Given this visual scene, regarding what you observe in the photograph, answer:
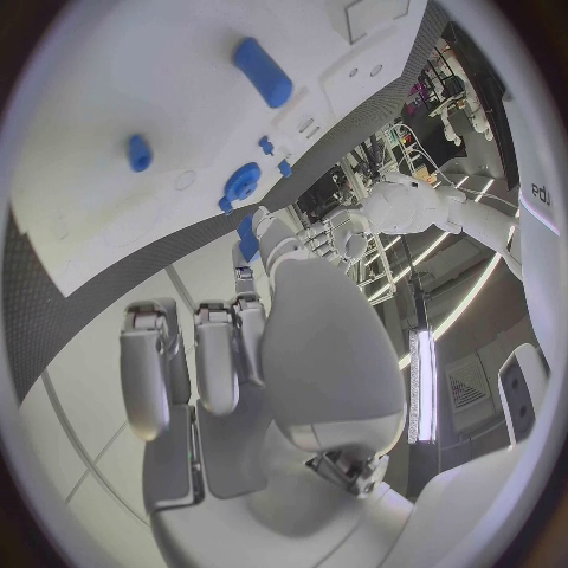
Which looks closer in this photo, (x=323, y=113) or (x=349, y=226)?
(x=323, y=113)

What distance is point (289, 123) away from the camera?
161mm

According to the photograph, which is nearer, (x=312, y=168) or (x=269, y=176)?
(x=269, y=176)

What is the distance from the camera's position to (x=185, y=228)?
0.764 feet

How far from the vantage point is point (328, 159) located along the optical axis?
45.5cm

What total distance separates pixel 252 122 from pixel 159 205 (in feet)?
0.390

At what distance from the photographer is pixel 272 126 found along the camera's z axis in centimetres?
15.5

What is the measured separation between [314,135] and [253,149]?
13.1cm

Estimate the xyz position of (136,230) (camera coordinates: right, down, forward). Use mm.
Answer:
(-156, -48, 131)

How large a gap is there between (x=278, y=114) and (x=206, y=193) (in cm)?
12.2

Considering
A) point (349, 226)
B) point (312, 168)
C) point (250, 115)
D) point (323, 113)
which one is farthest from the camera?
point (312, 168)

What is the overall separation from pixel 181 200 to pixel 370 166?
837 mm

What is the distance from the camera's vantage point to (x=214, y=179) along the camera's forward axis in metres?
0.176

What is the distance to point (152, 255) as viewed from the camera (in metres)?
0.208

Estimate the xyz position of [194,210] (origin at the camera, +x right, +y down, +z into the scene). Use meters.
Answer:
(-0.122, -0.086, 0.205)

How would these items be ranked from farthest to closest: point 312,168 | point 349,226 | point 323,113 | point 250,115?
point 312,168
point 349,226
point 323,113
point 250,115

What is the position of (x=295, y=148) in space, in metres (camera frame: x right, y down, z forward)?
(0.030, -0.195, 0.248)

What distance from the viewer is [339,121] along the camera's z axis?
23.4 centimetres

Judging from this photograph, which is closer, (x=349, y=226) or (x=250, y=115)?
(x=250, y=115)

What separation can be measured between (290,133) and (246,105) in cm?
10.0

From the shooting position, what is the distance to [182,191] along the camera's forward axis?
0.148m

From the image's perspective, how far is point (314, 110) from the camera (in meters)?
0.159

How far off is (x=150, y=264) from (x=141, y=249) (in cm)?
7.2
